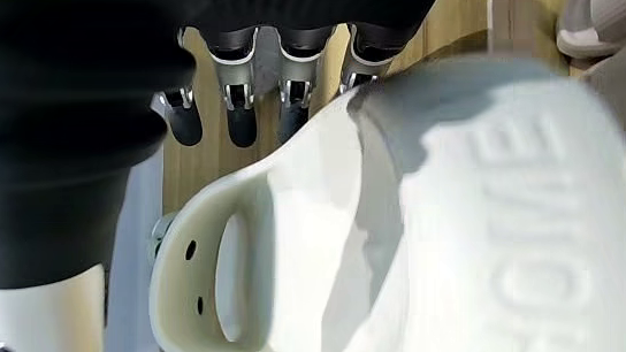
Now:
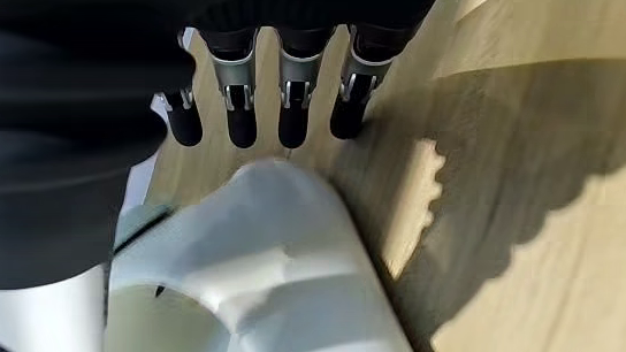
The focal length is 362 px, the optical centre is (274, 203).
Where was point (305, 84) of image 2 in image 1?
on the gripper
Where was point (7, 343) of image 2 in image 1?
on the gripper
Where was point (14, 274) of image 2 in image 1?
on the gripper
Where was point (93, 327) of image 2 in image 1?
on the gripper
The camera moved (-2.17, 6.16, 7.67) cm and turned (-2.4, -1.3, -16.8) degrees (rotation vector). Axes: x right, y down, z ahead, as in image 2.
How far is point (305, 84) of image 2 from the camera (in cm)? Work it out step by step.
Same point in image 1: it moves with the camera, so can't triangulate
Depth by eye ≈ 13.3 cm
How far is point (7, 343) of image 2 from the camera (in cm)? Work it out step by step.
Same point in image 1: it moves with the camera, so can't triangulate
Depth by eye ≈ 6.8 cm
